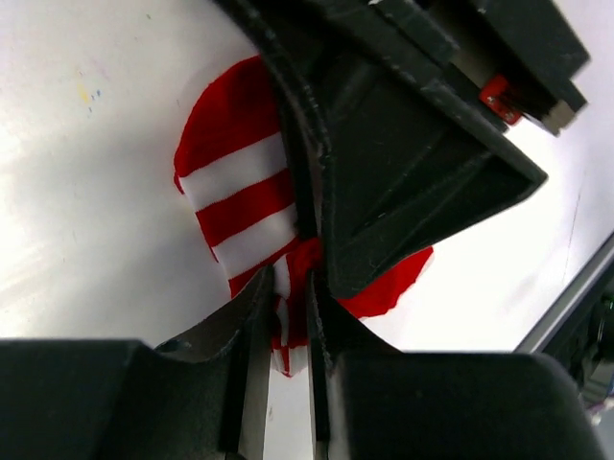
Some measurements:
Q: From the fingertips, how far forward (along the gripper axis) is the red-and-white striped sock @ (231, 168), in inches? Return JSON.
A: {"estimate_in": 1.1}
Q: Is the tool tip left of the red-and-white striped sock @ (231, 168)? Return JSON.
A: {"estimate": false}
